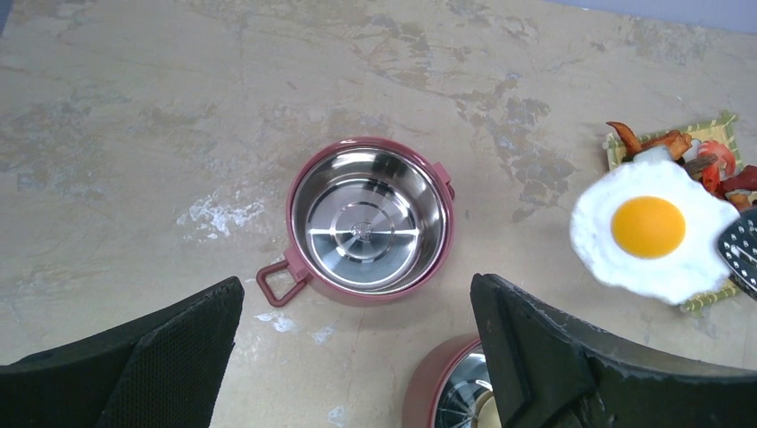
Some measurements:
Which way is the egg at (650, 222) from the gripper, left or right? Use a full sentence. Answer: The egg at (650, 222) is positioned to the gripper's right.
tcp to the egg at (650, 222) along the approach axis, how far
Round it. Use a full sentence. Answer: In the gripper's forward direction, the gap from the tips to the egg at (650, 222) measures 7cm.
